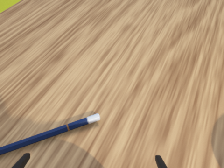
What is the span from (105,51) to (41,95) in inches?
4.64

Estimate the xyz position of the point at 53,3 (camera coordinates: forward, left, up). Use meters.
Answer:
(0.520, 0.124, 0.173)

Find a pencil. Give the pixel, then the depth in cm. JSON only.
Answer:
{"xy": [33, 139], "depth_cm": 24.2}

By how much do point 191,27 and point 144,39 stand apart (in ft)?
0.272

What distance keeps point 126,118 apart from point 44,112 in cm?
9.5

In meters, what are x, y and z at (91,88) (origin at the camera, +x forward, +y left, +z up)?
(0.302, 0.026, -0.006)

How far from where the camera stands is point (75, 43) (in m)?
0.387

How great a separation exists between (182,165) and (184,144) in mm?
24

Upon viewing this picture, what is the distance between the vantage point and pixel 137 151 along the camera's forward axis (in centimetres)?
22.8

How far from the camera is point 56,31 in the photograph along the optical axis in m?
0.423

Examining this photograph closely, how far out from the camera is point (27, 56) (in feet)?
1.216

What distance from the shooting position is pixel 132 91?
0.290 meters

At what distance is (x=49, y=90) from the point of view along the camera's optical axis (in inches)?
12.08

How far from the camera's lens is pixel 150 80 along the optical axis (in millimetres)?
303

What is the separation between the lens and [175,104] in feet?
0.878
